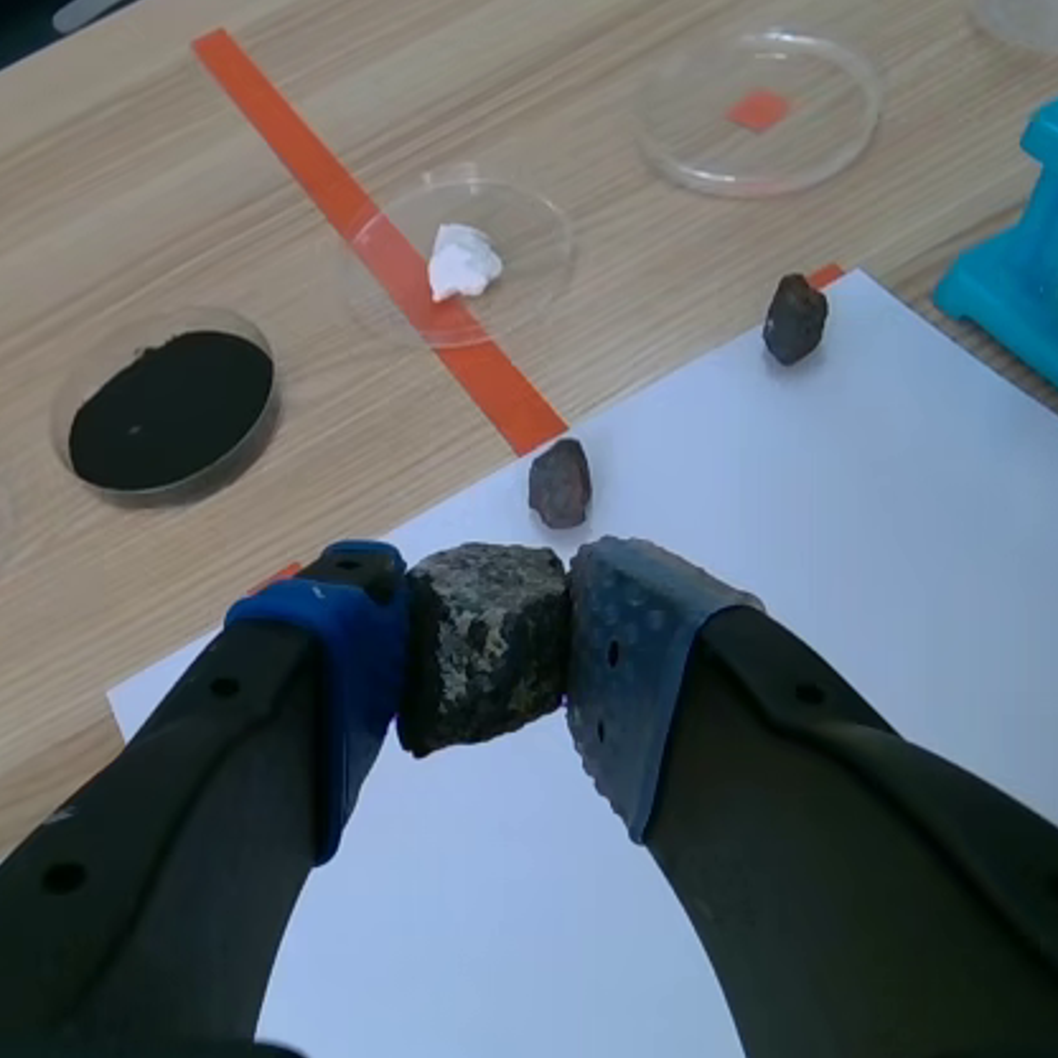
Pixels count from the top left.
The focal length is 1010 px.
Prompt: From this vantage point, how far off is the mineral at pixel (487, 659)?
Response: 14.0 cm

Prompt: Estimate the mineral at pixel (487, 659)'s real width, not how big it looks in the image.
Response: 2.3 cm

